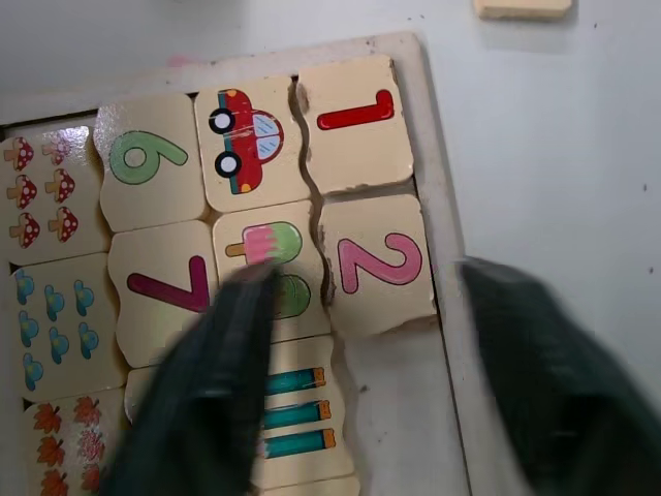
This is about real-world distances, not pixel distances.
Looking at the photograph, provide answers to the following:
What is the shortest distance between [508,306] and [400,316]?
0.03 metres

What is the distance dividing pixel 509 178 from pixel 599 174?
0.081 ft

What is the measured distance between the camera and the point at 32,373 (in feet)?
0.35

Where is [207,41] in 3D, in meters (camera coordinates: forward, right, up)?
(0.114, -0.035, 0.057)

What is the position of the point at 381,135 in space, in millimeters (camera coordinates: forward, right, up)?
(105, 13, 28)

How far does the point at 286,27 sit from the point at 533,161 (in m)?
0.08

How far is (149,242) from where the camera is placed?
0.11m

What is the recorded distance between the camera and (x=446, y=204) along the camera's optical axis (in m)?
0.11

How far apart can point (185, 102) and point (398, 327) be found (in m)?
0.08

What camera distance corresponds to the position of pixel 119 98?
111 mm

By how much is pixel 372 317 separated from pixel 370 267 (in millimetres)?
13

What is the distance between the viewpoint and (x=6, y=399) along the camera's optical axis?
107mm

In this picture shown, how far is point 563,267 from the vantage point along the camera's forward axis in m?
0.11

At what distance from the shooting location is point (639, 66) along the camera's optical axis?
0.362 feet

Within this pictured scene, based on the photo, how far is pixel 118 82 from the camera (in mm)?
113

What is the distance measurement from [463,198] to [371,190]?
2.6 cm

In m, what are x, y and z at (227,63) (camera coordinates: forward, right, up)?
(0.112, -0.029, 0.050)

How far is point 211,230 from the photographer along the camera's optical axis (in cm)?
10.6
